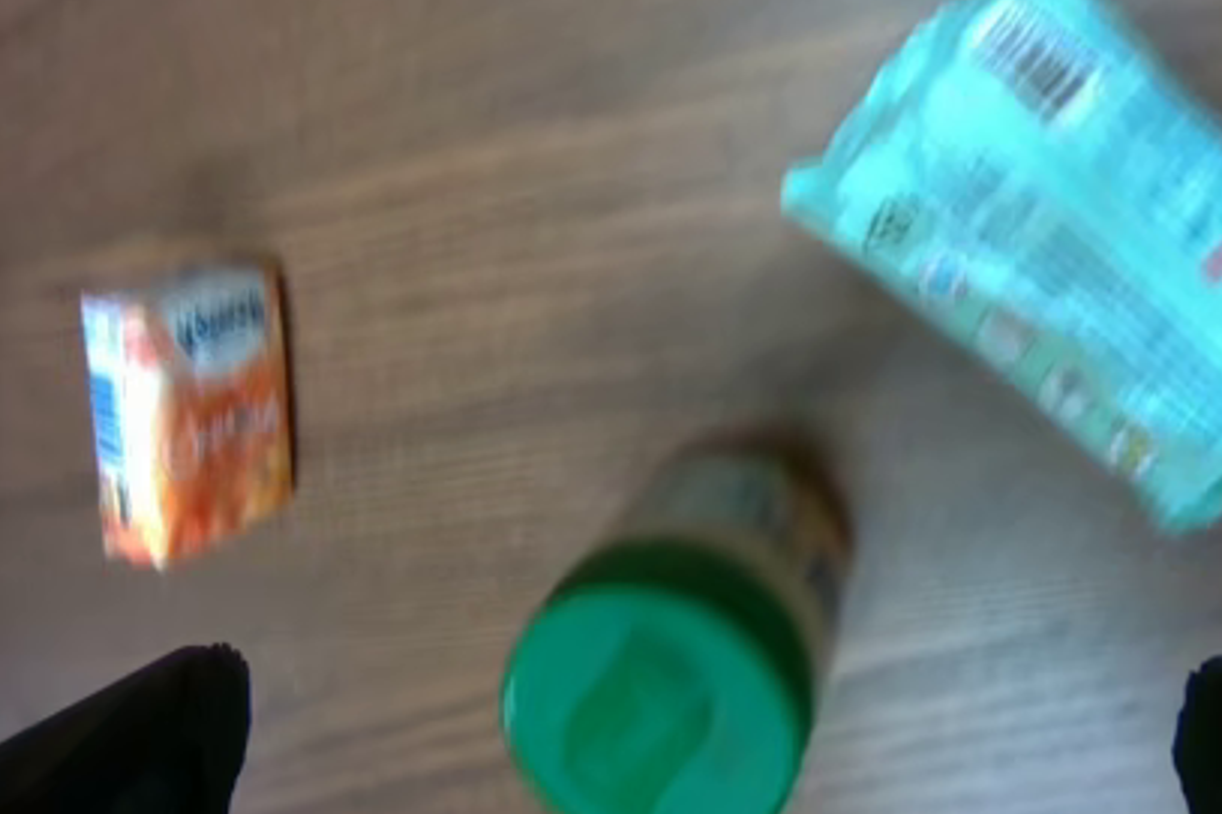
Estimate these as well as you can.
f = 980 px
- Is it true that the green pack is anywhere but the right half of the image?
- no
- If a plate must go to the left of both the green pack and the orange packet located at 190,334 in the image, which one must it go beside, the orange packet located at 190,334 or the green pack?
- the orange packet
